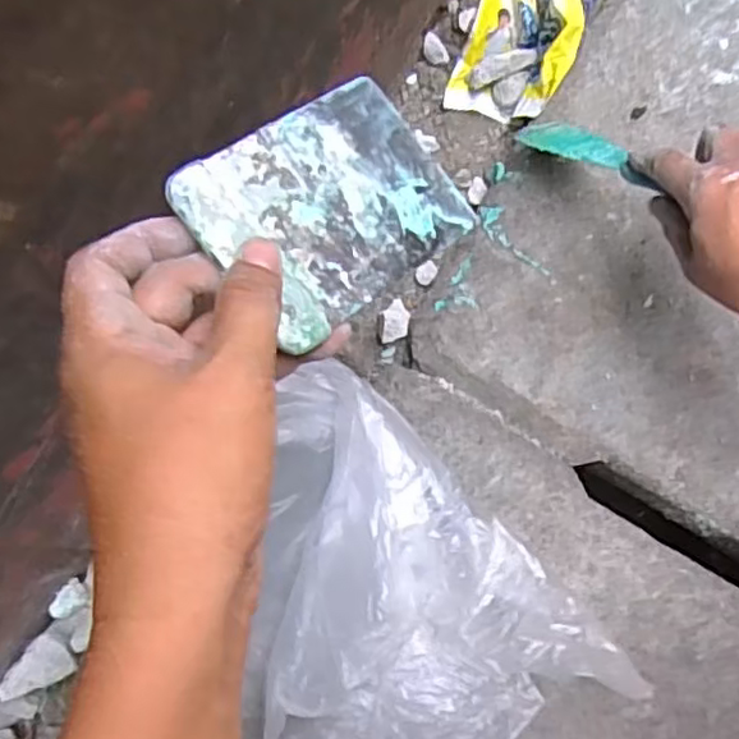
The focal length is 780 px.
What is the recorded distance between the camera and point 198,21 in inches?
12.04

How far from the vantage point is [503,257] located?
1.987ft

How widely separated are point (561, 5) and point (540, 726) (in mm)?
552

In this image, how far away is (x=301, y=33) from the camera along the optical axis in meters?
0.417

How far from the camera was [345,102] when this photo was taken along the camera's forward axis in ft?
1.051

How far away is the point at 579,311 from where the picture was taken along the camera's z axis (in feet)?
1.970

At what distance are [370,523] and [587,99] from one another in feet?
1.261

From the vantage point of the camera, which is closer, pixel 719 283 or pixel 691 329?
pixel 719 283

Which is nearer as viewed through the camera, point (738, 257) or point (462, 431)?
point (738, 257)

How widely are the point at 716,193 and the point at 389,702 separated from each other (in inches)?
14.70

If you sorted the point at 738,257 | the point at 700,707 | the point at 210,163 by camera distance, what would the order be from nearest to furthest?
1. the point at 210,163
2. the point at 738,257
3. the point at 700,707

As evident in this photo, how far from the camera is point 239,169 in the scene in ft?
0.972

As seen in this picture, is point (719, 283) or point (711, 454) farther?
point (711, 454)

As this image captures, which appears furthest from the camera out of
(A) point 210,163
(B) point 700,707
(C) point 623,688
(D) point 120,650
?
(B) point 700,707

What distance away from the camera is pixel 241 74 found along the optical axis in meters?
0.372

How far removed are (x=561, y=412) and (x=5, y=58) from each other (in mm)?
461

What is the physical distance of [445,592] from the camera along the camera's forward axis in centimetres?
50.5

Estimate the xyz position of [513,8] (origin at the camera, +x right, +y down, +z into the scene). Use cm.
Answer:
(12.6, -31.7, 68.5)

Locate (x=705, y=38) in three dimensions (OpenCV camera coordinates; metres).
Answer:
(0.273, -0.269, 0.635)

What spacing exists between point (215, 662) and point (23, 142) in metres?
0.173

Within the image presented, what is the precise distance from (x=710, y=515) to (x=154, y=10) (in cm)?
50.6

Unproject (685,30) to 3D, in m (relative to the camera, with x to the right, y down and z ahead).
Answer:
(0.258, -0.277, 0.636)

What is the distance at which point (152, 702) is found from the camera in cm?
20.7
